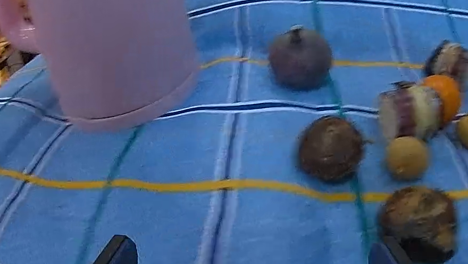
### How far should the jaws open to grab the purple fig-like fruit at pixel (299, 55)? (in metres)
I'd say 0.05 m.

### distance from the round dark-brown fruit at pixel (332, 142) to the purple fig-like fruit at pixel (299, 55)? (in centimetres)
Estimated: 9 cm.

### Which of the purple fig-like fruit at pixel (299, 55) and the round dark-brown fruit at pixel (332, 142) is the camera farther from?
My answer is the purple fig-like fruit.

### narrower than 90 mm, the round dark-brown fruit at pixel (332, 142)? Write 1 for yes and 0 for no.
1

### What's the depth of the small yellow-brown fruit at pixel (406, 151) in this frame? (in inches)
Looks like 7 in.

